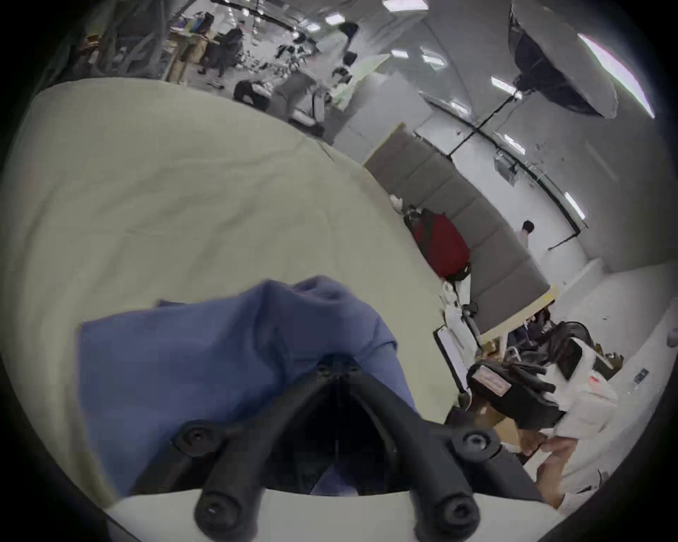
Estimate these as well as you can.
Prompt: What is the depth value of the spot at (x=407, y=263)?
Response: 53 centimetres.

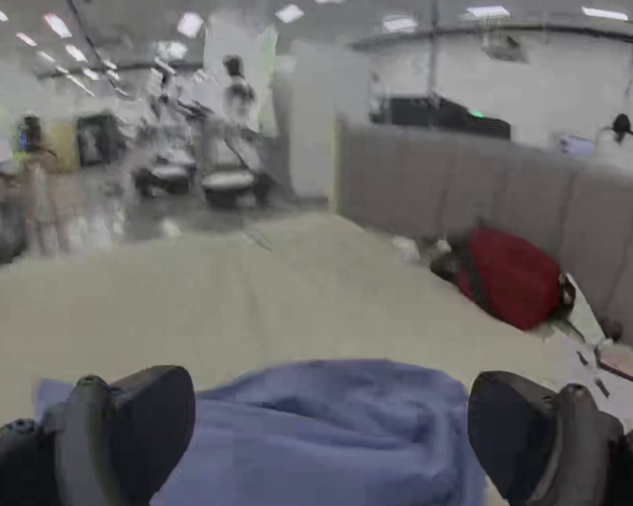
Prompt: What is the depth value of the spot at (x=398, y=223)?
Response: 91 centimetres.

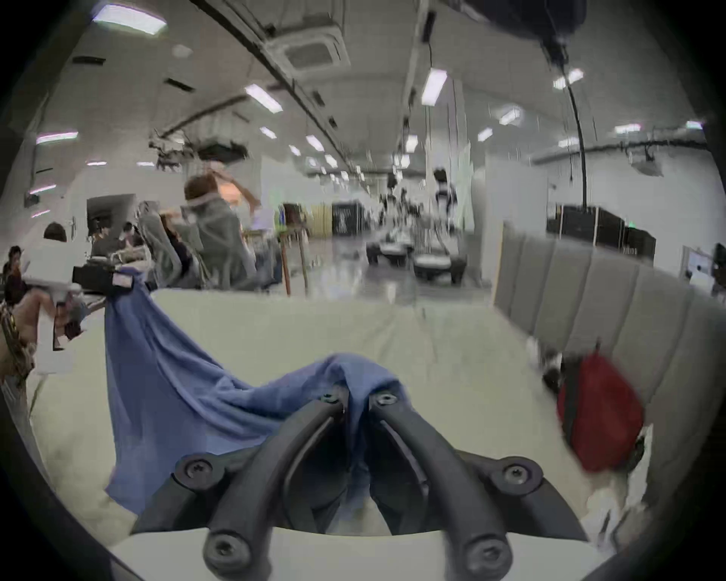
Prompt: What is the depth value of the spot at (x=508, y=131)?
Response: 310 centimetres.

